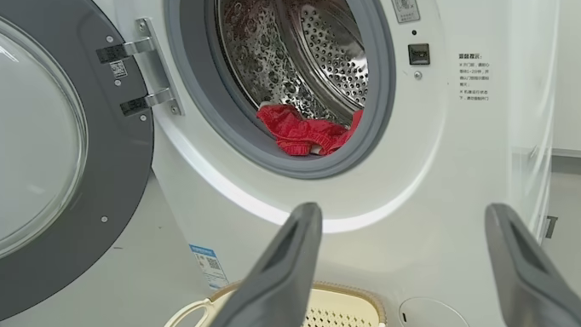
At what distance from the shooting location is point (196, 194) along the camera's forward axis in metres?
0.713

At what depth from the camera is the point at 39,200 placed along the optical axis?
0.564m

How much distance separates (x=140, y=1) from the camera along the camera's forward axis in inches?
24.27

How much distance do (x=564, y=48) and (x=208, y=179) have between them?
0.746 meters

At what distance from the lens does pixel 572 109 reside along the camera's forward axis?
83.2 centimetres

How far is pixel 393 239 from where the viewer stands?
51.7cm

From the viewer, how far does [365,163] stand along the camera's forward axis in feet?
1.688

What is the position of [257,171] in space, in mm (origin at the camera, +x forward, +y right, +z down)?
(637, -46, 12)

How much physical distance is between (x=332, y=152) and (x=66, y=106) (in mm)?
317

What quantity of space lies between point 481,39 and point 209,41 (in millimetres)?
387

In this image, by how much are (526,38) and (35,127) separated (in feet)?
1.793

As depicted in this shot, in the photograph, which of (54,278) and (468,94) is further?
(54,278)

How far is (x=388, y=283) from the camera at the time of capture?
1.832ft

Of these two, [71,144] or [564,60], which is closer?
[71,144]

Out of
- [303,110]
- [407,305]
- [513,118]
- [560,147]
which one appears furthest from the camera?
[560,147]

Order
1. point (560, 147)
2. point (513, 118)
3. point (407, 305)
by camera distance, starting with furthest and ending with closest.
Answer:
point (560, 147) > point (407, 305) > point (513, 118)

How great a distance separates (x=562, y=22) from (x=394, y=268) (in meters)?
0.646

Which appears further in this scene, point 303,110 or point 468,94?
point 303,110

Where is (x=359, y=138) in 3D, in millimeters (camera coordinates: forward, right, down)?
(501, 81, -31)

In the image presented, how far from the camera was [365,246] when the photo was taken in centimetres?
55.0

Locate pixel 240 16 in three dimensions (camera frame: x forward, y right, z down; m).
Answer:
(0.658, -0.067, -0.211)

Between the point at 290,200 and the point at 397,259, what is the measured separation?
177 mm

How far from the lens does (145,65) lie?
0.635 m
